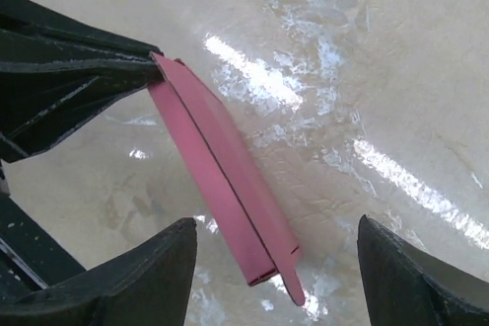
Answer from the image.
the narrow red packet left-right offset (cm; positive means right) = -1.1
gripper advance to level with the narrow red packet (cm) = 2.6
